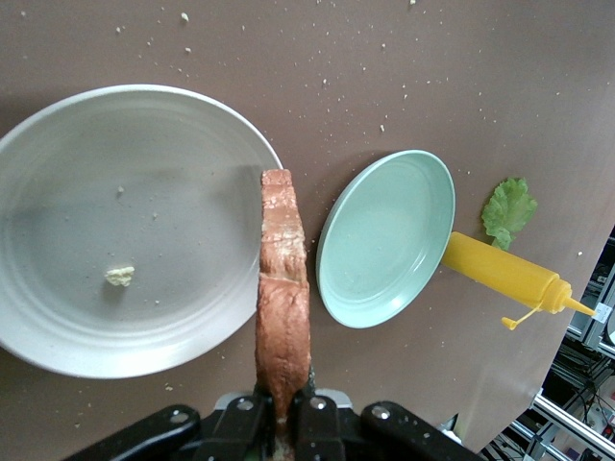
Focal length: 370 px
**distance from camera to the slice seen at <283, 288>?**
about 0.14 metres

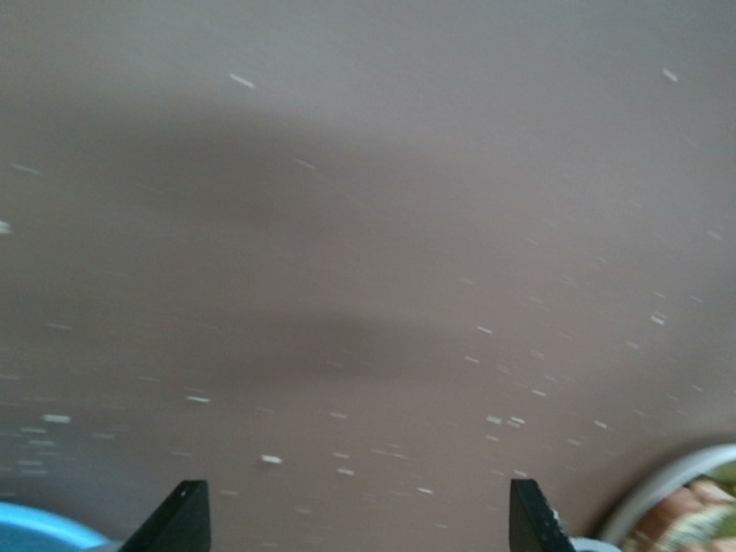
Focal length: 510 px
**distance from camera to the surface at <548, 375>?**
about 0.30 metres

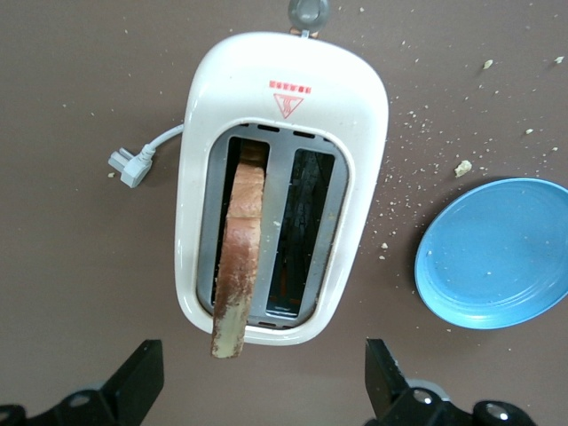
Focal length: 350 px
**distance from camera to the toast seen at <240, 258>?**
about 0.16 metres

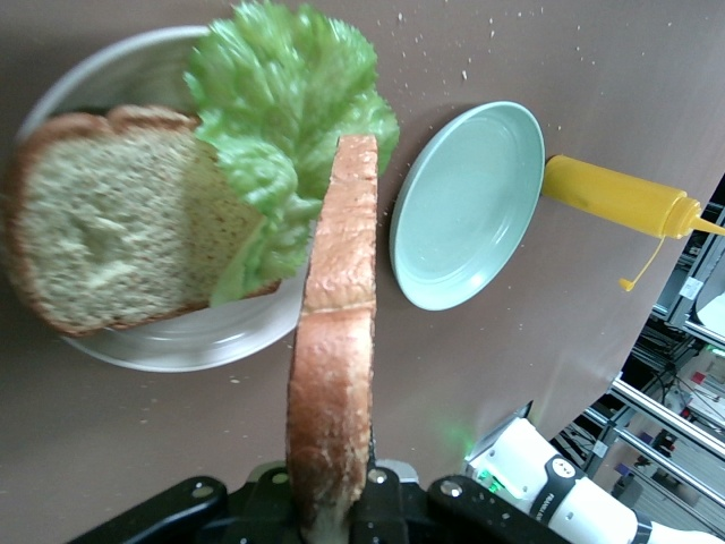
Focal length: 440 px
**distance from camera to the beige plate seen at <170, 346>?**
about 0.28 metres

